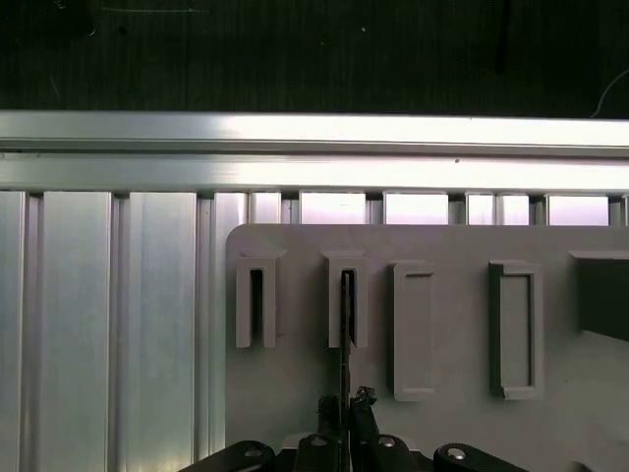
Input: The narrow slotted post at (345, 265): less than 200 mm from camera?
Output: yes
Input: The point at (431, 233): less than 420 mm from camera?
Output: yes
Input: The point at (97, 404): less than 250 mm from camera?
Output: yes
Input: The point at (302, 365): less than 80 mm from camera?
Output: no
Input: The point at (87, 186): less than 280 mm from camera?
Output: yes
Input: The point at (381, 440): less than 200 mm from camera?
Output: yes
